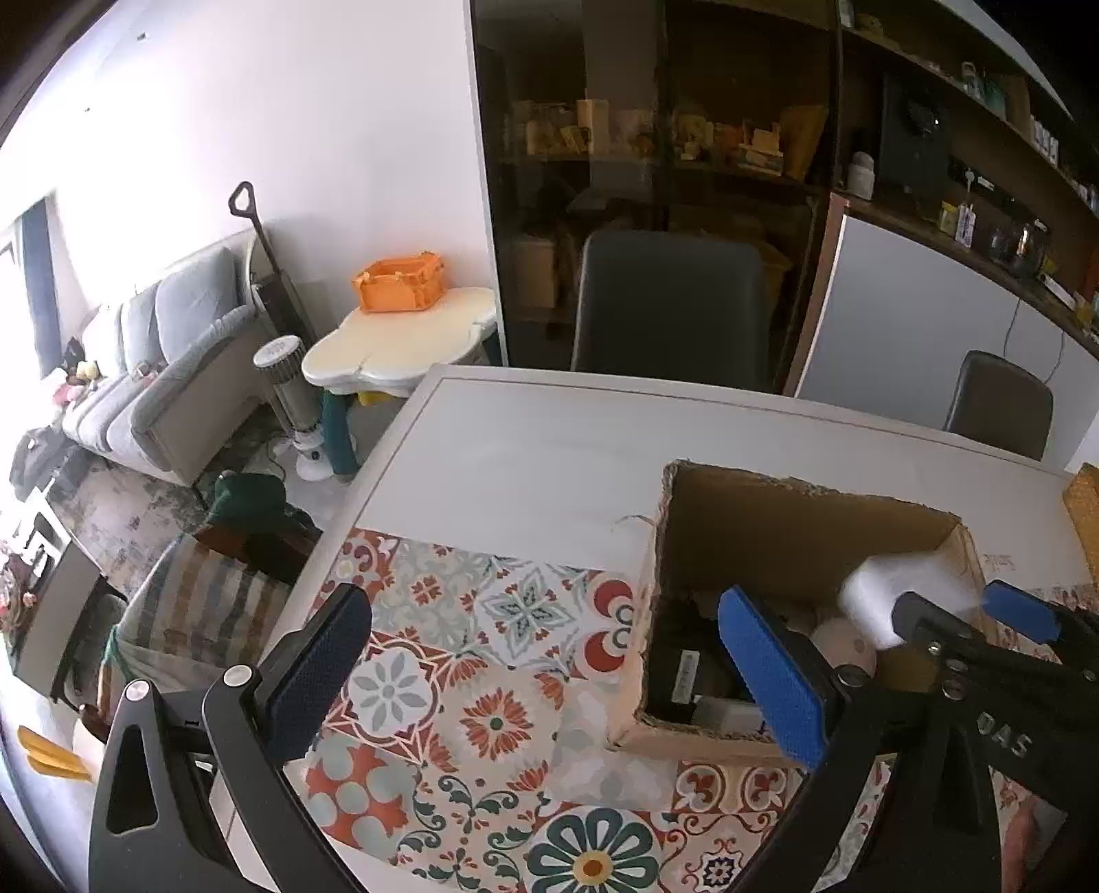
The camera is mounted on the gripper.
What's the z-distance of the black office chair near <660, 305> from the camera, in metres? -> 0.752 metres
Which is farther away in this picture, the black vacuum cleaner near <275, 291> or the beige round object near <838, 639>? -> the black vacuum cleaner
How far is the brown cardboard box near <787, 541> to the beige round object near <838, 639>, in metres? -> 0.099 metres
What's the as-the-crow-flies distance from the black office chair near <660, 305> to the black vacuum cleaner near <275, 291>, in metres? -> 1.447 metres
